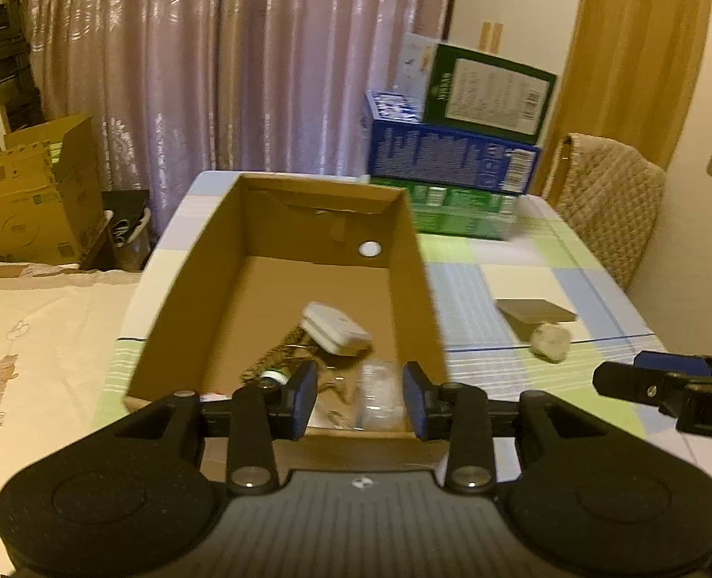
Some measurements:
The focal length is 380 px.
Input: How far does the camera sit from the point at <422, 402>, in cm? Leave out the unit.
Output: 10.8
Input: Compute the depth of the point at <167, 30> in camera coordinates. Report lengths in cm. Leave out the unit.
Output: 106.4
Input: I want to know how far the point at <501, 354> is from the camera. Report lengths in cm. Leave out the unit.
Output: 43.8
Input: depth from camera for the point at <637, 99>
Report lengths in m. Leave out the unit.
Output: 0.653
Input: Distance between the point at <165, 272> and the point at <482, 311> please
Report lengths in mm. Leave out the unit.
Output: 439
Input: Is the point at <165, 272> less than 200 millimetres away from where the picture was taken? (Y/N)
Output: N
